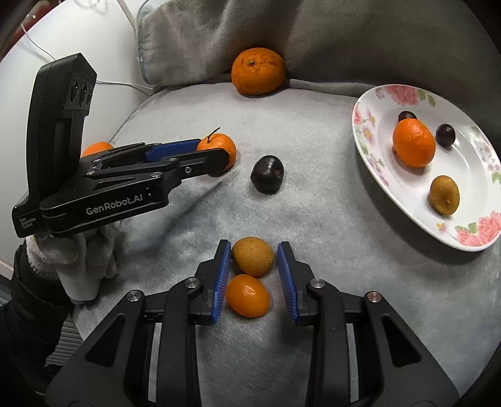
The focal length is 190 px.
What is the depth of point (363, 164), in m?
0.139
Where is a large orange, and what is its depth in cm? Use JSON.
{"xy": [258, 71], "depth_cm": 19.6}
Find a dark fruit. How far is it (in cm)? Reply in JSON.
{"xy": [266, 175], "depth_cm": 14.1}
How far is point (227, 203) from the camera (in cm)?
15.7
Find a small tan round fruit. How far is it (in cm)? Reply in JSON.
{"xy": [253, 255], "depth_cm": 11.3}
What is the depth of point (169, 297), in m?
0.066
